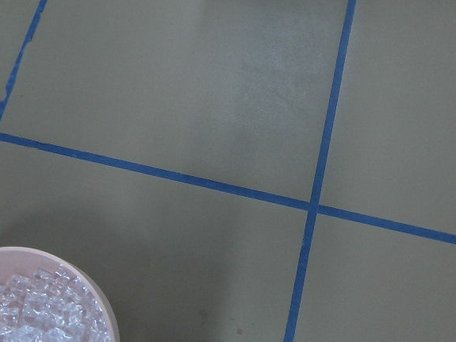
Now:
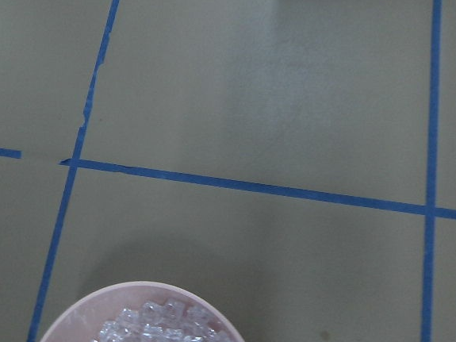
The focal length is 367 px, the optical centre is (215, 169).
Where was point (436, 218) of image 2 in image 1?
[318, 214]
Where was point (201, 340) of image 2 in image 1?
[80, 308]
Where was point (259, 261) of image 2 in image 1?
[154, 241]
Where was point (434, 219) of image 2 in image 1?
[315, 215]
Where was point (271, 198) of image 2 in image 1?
[173, 184]
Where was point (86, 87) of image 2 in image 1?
[11, 63]
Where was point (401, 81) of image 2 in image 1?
[305, 87]
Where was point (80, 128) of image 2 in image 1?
[1, 102]
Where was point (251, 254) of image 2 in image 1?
[147, 234]
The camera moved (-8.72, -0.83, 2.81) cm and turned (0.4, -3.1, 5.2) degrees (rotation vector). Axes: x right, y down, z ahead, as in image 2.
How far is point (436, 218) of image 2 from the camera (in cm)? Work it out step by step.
Same point in image 1: (318, 214)
Lens distortion: small
Corrected for the turn = (318, 214) rotated by (-0.4, 3.1, -5.2) degrees = (344, 207)
Parallax in x = 344 - 436 = -92 px
Pixels from centre = 344 - 215 = 129 px
Depth = (focal length * move right - pixels from centre * move ahead) / parallax = (367 * (-8.72) - 129 * 2.81) / (-92) = (-3200.24 - 362.49) / (-92) = -3562.73 / (-92) = 38.7 cm
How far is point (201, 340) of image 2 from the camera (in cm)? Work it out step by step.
Same point in image 1: (80, 308)
Lens distortion: small
Corrected for the turn = (80, 308) rotated by (-0.4, 3.1, -5.2) degrees = (115, 319)
Parallax in x = 115 - 201 = -86 px
Pixels from centre = 115 - 215 = -100 px
Depth = (focal length * move right - pixels from centre * move ahead) / parallax = (367 * (-8.72) - (-100) * 2.81) / (-86) = (-3200.24 - (-281)) / (-86) = -2919.24 / (-86) = 33.9 cm
